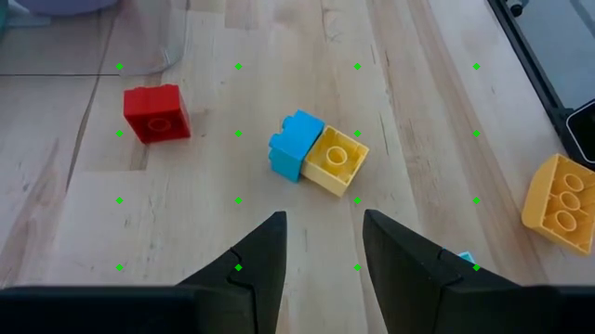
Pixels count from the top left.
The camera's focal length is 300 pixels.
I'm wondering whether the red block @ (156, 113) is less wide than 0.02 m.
no
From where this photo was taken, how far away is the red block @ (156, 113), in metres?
0.178
